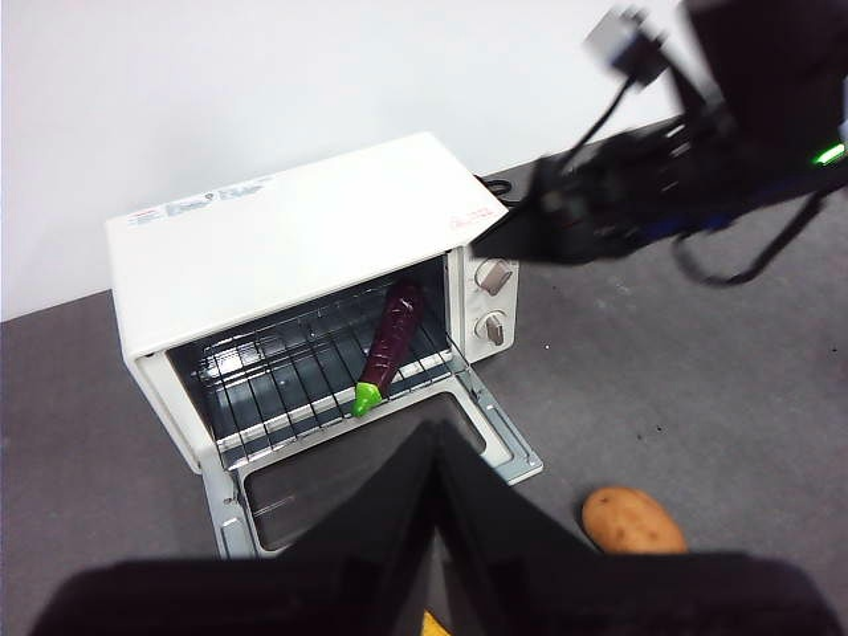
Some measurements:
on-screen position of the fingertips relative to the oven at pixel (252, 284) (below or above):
below
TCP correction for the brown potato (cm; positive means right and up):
(+16, -27)
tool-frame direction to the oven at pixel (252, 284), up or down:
down
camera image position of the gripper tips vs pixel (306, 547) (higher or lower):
higher
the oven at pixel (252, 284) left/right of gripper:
left
